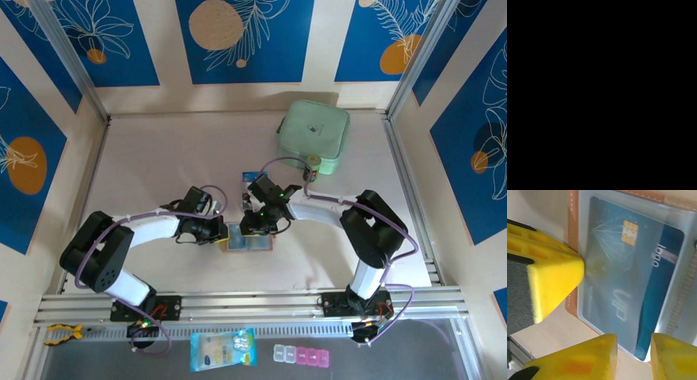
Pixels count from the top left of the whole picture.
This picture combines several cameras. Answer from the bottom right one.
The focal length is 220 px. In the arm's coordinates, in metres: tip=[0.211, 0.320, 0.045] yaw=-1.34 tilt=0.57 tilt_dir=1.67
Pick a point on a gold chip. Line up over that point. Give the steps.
Gold chip: pixel (630, 233)
Spot straight below the gripper: (659, 317)
Error right in the image ≈ -0.020 m
Error up in the image ≈ 0.042 m
Image right, in the arm's axes = (cos(yaw), sin(yaw)) = (cos(-1.34), sin(-1.34)) = (0.229, -0.973)
Image up, in the arm's axes = (-sin(yaw), cos(yaw)) = (0.973, 0.229)
Move = error right × image right + error up × image up = -0.020 × (0.229, -0.973) + 0.042 × (0.973, 0.229) = (0.036, 0.029) m
Target = tip + move = (0.211, 0.320) + (0.036, 0.029) = (0.247, 0.349) m
Length of the move = √(0.036² + 0.029²) = 0.046 m
Lined up before moving (within 0.02 m)? 0.046 ≥ 0.02, so no
